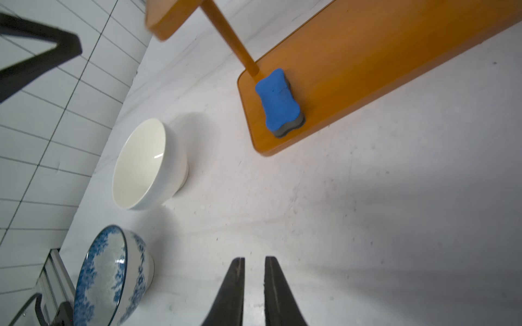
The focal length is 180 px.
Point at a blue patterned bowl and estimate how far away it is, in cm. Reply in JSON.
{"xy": [117, 273], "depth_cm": 26.9}
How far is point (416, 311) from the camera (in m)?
0.119
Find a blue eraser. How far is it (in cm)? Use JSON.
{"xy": [285, 118], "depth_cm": 18.4}
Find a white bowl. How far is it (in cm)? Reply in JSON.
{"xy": [136, 187], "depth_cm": 28.3}
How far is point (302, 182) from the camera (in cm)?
18.5
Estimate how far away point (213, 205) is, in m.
0.238
